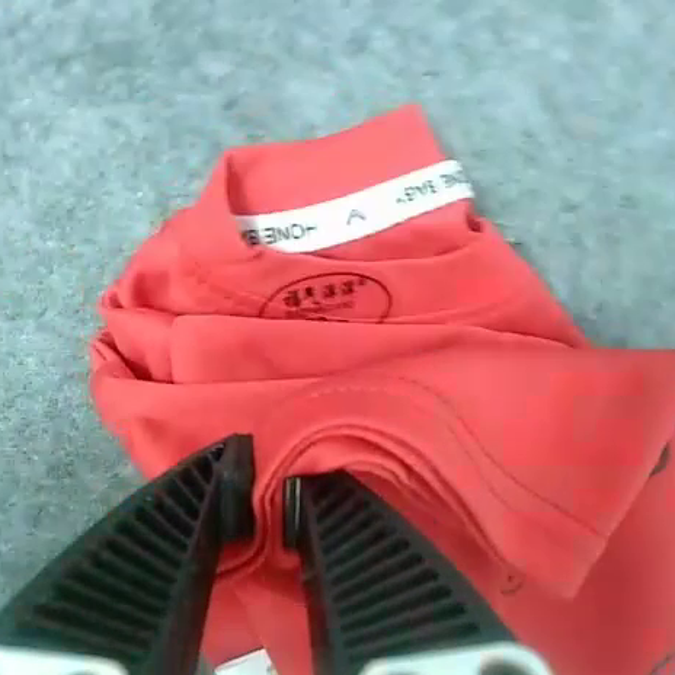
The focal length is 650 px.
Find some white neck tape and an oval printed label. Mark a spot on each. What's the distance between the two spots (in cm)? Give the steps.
White neck tape: at (352, 218), depth ≈ 15.2 cm
Oval printed label: at (326, 298), depth ≈ 15.0 cm
Gap across the image ≈ 2.0 cm
Depth gap = 15.2 − 15.0 = 0.2 cm
Total distance = √(gap across the image² + depth gap²) = √(2.0² + 0.2²) = 2.0 cm
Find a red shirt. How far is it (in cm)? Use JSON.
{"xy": [410, 365], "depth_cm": 13.6}
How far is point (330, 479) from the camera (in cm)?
12.1
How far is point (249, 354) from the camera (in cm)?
14.7
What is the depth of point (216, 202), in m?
0.140
